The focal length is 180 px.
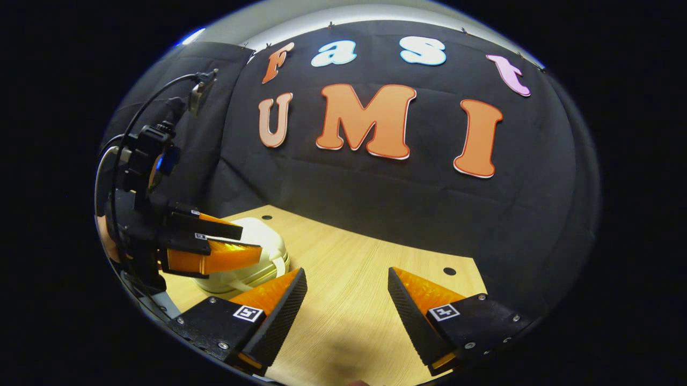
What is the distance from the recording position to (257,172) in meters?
0.92

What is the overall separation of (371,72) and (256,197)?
0.98m

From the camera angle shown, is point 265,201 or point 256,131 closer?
point 256,131

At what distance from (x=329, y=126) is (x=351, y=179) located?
258mm

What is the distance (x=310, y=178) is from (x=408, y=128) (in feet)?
1.56

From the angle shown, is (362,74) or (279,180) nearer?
(362,74)

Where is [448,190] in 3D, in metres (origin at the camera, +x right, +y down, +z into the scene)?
(0.354, -0.029, 0.524)

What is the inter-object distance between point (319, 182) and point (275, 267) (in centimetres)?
47.5

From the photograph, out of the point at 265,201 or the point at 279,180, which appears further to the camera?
the point at 265,201

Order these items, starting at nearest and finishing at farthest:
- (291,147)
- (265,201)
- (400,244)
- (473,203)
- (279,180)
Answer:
1. (473,203)
2. (400,244)
3. (291,147)
4. (279,180)
5. (265,201)

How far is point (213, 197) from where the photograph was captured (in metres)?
1.00

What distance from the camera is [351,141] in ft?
2.03

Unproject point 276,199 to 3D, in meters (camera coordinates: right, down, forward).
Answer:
(-0.391, 0.011, 0.911)

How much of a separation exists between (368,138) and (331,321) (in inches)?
25.34

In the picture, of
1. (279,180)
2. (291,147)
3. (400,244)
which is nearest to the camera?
(400,244)

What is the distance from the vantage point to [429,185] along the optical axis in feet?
1.80

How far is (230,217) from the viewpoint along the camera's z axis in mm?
727

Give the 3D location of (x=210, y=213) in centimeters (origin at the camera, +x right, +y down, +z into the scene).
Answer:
(-102.5, 13.0, 100.0)

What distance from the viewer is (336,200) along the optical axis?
29.07 inches

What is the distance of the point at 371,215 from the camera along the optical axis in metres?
0.69

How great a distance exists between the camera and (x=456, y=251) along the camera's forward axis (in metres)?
0.57

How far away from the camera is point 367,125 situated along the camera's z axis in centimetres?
57.2

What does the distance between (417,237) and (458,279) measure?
10.27 inches
